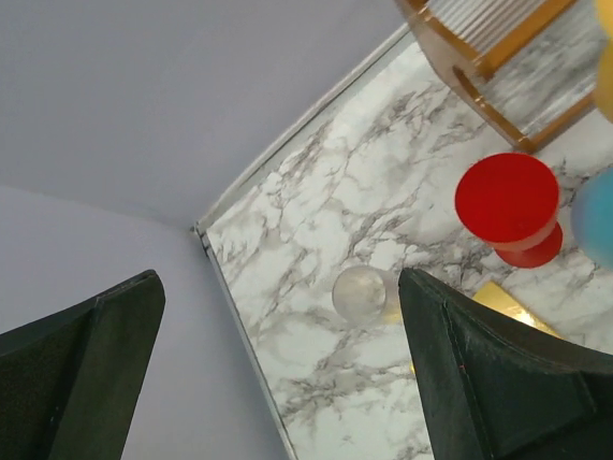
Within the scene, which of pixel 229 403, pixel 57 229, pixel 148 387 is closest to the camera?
pixel 148 387

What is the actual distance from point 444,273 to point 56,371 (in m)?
0.51

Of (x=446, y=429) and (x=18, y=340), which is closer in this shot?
(x=18, y=340)

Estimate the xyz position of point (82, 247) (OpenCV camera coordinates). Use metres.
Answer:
(-0.325, 0.026, 0.601)

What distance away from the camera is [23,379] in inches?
2.84

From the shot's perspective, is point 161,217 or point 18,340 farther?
point 161,217

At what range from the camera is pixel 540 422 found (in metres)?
0.07

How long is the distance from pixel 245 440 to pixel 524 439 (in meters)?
0.61

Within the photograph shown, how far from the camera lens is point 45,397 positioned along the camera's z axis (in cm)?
7.9

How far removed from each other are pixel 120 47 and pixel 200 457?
1.694 ft

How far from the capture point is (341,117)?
679 millimetres

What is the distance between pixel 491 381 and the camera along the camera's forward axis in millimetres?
81

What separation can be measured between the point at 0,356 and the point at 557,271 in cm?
52.6

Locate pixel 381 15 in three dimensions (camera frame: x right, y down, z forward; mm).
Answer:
(114, -325, 633)

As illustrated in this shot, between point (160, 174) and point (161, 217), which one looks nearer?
point (160, 174)

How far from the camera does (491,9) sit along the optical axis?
0.57m

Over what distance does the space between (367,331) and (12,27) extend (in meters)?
0.55

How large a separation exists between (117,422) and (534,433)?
9.8cm

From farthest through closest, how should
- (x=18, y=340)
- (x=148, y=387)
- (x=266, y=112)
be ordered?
(x=266, y=112) > (x=148, y=387) > (x=18, y=340)

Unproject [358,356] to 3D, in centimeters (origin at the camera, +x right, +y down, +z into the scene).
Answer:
(7.1, 17.4, 58.2)

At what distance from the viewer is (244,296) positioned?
71.2 cm

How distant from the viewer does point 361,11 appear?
1.999 feet

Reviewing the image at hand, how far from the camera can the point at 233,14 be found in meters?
0.53
